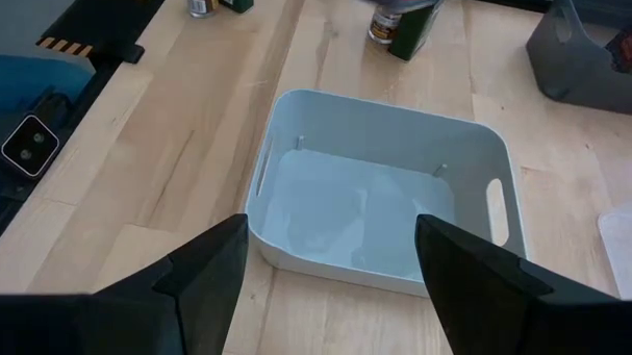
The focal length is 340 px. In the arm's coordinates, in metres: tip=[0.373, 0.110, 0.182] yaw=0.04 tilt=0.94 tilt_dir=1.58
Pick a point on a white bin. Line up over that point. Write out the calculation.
White bin: at (346, 181)
Where the gripper would land: (306, 323)
Gap right in the picture ≈ 0.040 m
Gap up in the picture ≈ 0.129 m
Picture right, in the arm's axes = (cos(yaw), sin(yaw)) = (cos(0.04), sin(0.04)) = (0.999, 0.040)
Picture up, in the arm's axes = (-sin(yaw), cos(yaw)) = (-0.040, 0.999)
Move = gap right × picture right + gap up × picture up = 0.040 × (0.999, 0.040) + 0.129 × (-0.040, 0.999) = (0.035, 0.130) m
Target = tip + move = (0.373, 0.110) + (0.035, 0.130) = (0.408, 0.240) m
Distance to move = √(0.035² + 0.130²) = 0.135 m
Lined up to begin with (within 0.02 m)? 0.135 ≥ 0.02, so no
